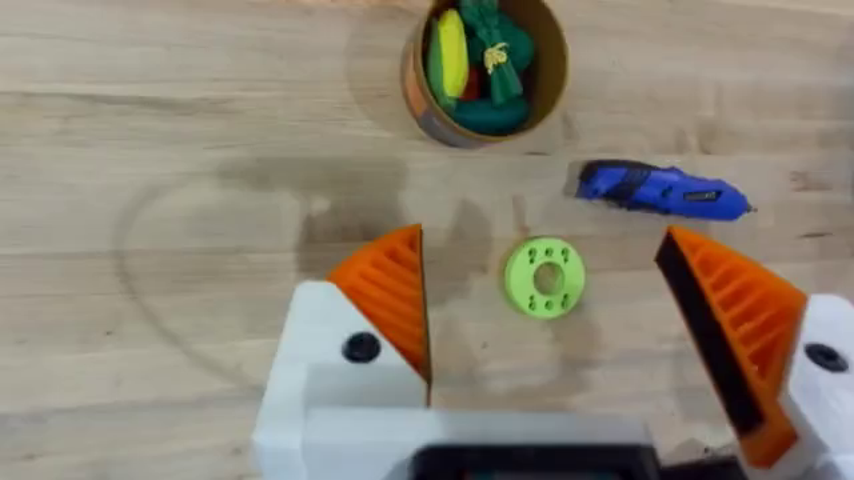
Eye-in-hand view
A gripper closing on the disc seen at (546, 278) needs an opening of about 0.096 m.
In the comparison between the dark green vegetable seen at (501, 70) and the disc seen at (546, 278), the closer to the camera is the dark green vegetable.
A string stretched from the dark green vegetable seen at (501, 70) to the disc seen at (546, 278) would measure 0.233 m.
